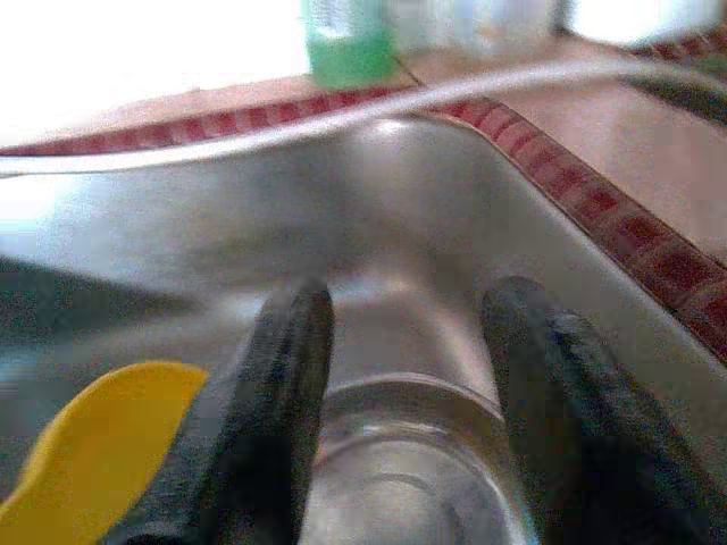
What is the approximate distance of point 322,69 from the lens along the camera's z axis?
297 millimetres

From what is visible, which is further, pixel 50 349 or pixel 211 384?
pixel 50 349

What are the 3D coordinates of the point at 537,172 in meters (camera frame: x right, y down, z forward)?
(0.083, -0.045, 0.214)

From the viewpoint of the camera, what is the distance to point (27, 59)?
297 millimetres

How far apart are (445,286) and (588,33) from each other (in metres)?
0.19

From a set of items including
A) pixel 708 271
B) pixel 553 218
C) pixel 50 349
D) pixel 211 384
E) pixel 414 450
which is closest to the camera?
pixel 211 384

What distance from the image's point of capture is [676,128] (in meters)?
0.21

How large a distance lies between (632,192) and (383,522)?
19.8 centimetres

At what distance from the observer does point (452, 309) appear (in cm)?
30.9

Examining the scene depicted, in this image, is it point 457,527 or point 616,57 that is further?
point 616,57

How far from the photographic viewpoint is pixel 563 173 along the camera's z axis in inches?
7.92

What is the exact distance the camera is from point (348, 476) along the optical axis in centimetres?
25.6

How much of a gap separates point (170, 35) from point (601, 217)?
11.53 inches

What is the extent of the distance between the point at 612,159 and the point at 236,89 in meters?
0.25

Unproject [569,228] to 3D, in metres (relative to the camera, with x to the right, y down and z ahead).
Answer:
(0.090, -0.017, 0.195)

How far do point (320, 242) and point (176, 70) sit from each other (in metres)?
0.16

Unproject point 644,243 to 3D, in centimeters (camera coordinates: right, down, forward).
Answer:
(10.2, -0.9, 16.2)

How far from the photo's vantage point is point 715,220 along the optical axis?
0.16 meters

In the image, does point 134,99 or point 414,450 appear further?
point 134,99

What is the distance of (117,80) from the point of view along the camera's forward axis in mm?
313

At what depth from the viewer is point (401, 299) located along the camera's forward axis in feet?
1.08

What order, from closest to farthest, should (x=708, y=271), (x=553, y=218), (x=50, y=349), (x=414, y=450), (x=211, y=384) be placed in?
(x=211, y=384) → (x=708, y=271) → (x=553, y=218) → (x=414, y=450) → (x=50, y=349)

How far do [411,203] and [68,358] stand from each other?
0.843 ft
